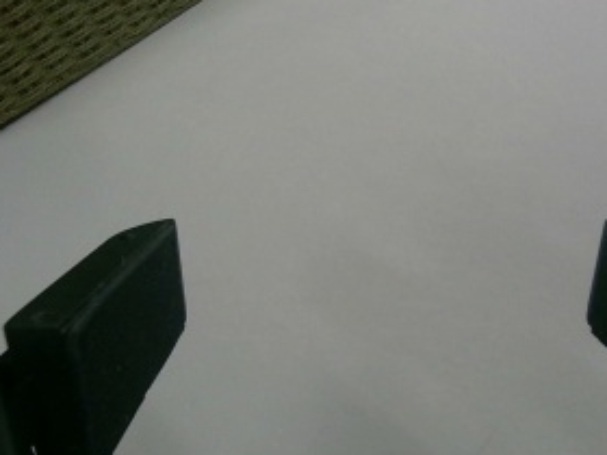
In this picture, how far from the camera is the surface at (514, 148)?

26.7 cm

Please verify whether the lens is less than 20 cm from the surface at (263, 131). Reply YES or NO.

NO

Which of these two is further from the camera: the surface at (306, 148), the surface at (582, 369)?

the surface at (306, 148)

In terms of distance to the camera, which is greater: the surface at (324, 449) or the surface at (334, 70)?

the surface at (334, 70)

